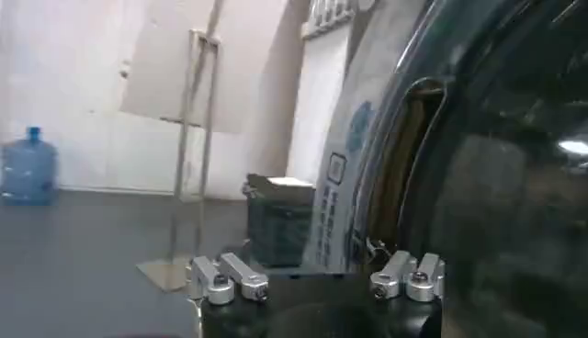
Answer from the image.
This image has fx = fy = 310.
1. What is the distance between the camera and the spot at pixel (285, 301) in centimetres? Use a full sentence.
The depth of the spot at pixel (285, 301) is 13.3cm.
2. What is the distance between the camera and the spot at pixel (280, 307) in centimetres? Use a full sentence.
The depth of the spot at pixel (280, 307) is 13.0cm.
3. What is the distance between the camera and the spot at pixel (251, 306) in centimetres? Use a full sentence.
The depth of the spot at pixel (251, 306) is 12.8cm.
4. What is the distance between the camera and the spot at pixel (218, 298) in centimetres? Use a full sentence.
The depth of the spot at pixel (218, 298) is 12.4cm.
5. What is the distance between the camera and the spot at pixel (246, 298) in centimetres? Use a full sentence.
The depth of the spot at pixel (246, 298) is 13.2cm.
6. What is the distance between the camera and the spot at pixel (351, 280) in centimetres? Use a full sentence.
The depth of the spot at pixel (351, 280) is 15.0cm.
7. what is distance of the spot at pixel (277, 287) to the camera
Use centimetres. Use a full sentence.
Measured from the camera, the spot at pixel (277, 287) is 14.3cm away.
